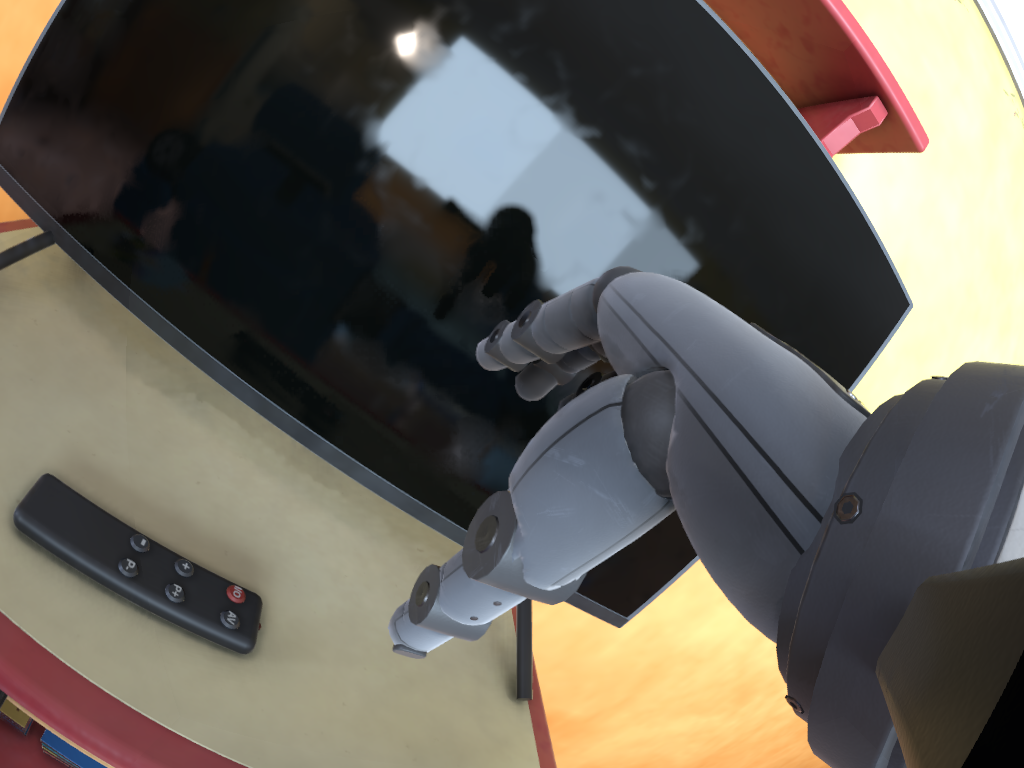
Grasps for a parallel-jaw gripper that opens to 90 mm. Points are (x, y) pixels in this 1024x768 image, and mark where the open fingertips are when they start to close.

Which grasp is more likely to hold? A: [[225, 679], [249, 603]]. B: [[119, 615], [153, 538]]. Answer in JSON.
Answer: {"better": "B", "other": "off_balance"}

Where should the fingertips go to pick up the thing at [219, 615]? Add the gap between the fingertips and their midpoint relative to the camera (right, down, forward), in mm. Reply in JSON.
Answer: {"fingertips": [[108, 620], [176, 542]], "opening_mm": 79, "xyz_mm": [-209, 110, 209]}

